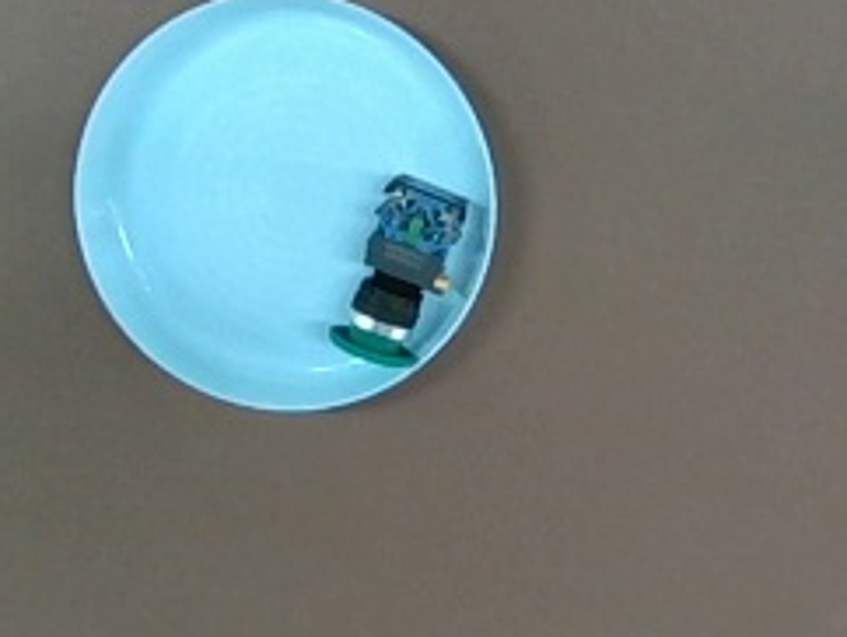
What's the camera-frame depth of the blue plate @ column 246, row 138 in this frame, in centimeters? About 60.0 cm from the camera.
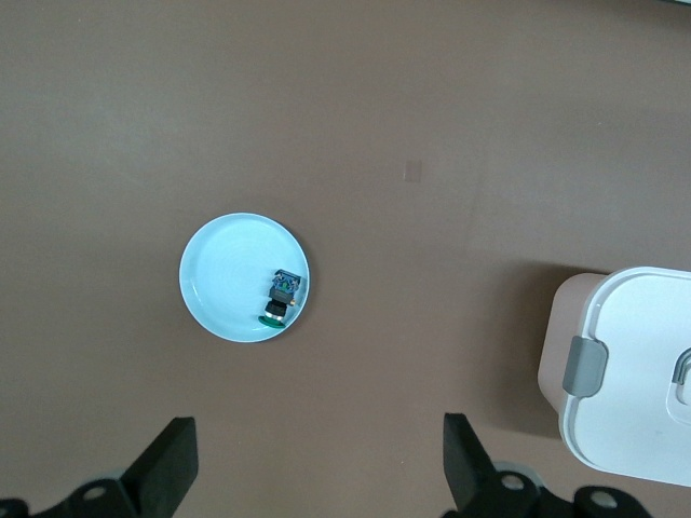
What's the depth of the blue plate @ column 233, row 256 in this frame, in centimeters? About 60.0 cm from the camera.
